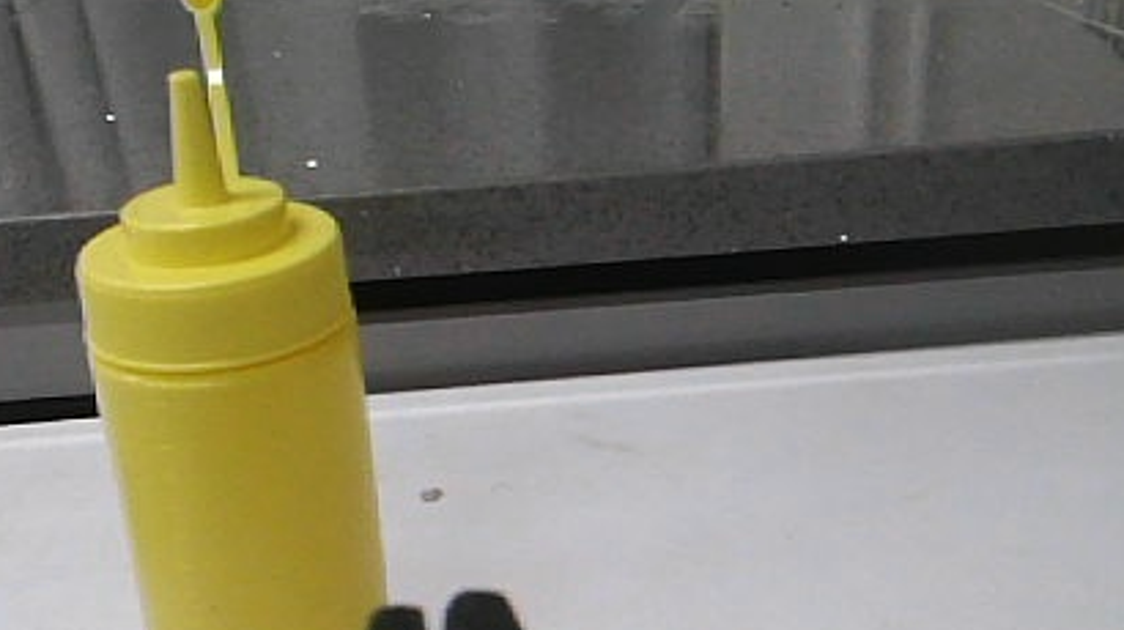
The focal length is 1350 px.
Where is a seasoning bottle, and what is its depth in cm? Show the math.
Position in the image: (234, 502)
Edge pixels: (109, 434), (362, 384)
Span in the image = sqrt((362 - 109)**2 + (434 - 384)**2) = 258 px
Real span ~ 6.0 cm
Depth = focal length * real span / span in the image = 1350 * 6.0 / 258 = 31.4 cm
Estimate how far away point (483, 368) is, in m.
0.617
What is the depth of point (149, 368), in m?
0.296
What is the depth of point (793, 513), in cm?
48.7
